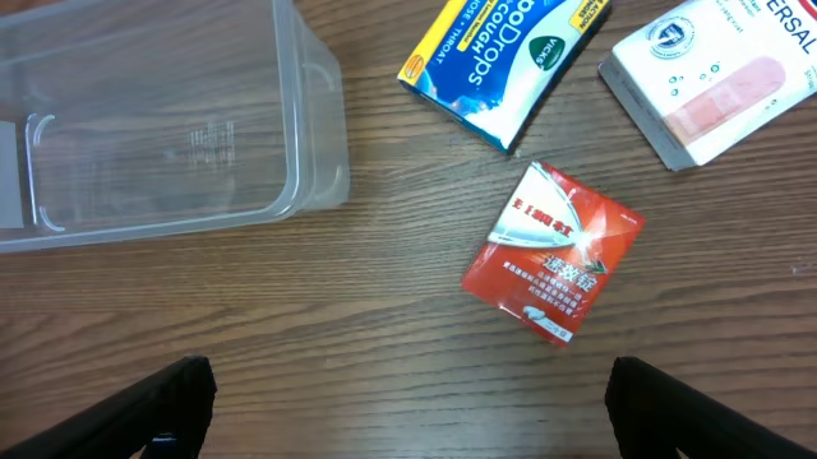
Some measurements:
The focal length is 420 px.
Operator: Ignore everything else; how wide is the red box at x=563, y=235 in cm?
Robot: 6.8 centimeters
